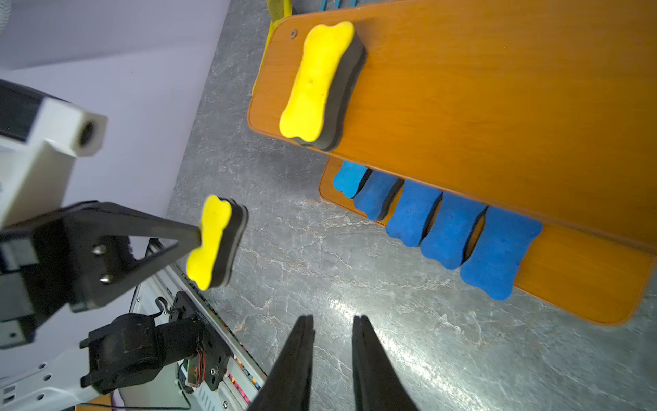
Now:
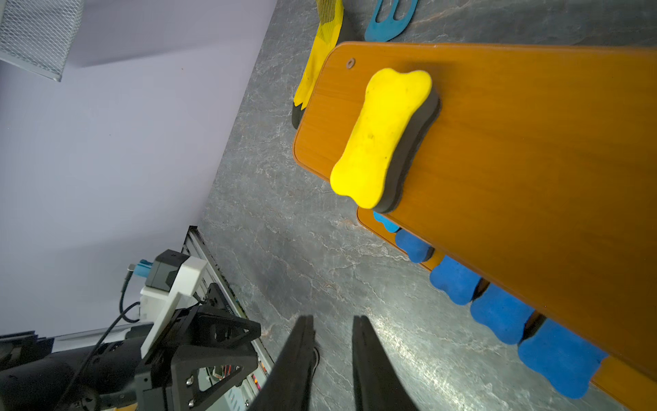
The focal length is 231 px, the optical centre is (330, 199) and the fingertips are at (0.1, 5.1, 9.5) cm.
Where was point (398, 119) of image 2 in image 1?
[330, 62]
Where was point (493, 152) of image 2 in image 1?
[407, 81]
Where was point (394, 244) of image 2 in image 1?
[354, 210]
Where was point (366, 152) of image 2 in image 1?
[307, 95]
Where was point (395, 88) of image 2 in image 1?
[326, 38]
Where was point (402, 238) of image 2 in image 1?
[359, 201]
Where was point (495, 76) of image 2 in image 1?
[404, 23]
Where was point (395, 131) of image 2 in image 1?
[329, 71]
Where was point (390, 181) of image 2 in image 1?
[330, 116]
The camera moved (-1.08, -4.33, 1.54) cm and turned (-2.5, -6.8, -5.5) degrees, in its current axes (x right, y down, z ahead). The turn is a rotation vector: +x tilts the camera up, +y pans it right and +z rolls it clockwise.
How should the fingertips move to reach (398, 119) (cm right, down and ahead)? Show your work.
Match in image 1: (330, 62)
Lens distortion: small
Without the rotation = (330, 62) rotated by (2.5, 6.8, 5.5) degrees = (372, 48)
Parallax in y = 48 - 119 = -71 px
Pixels from centre = 48 - 199 = -151 px
Depth = (focal length · move down - pixels from centre · move ahead) / parallax = (231 · (-4.33) - (-151) · 1.54) / (-71) = (-1000.23 - (-232.54)) / (-71) = -767.69 / (-71) = 10.8 cm
Right of the camera ≈ 3.2 cm
Down from the camera ≈ -3.5 cm
From the fingertips = (right, down, depth) - fingertips = (3.2, -3.5, 10.8) - (0.1, 5.1, 9.5) = (3.1, -8.6, 1.3) cm
Would the fingertips close on that exact spot? no
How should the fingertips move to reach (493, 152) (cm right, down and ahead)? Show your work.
Match in image 1: (407, 81)
Lens distortion: small, but non-square pixels can throw off triangulation
Estimated depth ≈ 10.7 cm
Right of the camera ≈ 7.6 cm
Down from the camera ≈ -2.0 cm
From the fingertips = (right, down, depth) - fingertips = (7.6, -2.0, 10.7) - (0.1, 5.1, 9.5) = (7.5, -7.1, 1.2) cm
Would the fingertips close on that exact spot? no
